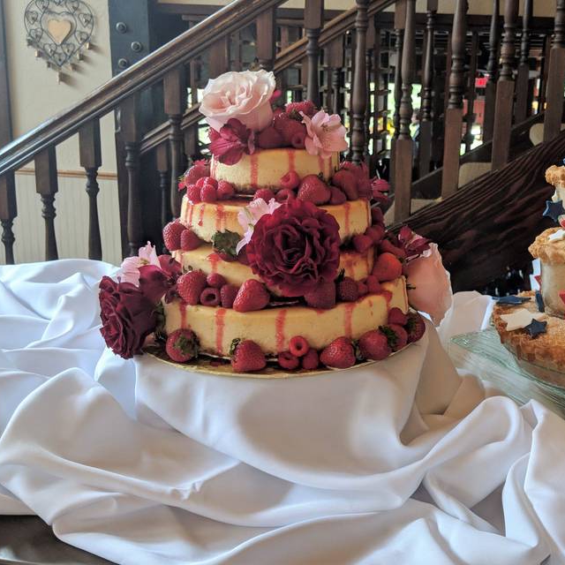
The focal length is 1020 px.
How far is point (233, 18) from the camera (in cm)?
164.3
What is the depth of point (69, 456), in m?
1.044
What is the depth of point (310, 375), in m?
1.070
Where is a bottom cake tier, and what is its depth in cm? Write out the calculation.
Pixel: (286, 321)
Opposite edges: (166, 332), (408, 307)
Size in pixels = sqrt((408 - 166)**2 + (332 - 307)**2) = 243 px
True size ~ 26.1 cm
Distance from the camera = focal length * true size / size in pixels = 1020 * 26.1 / 243 = 109.6 cm
